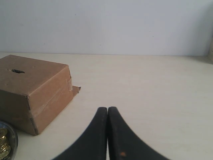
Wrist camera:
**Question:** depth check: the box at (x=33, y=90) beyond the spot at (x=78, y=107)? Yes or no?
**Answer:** no

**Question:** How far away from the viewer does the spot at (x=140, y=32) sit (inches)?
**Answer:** approx. 25.2in

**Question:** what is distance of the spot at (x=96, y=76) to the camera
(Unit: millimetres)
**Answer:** approx. 548mm

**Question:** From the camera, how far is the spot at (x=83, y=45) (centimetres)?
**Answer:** approx. 69.3cm

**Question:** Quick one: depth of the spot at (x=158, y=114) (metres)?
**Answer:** approx. 0.390m

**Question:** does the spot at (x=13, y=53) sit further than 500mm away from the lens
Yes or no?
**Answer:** yes

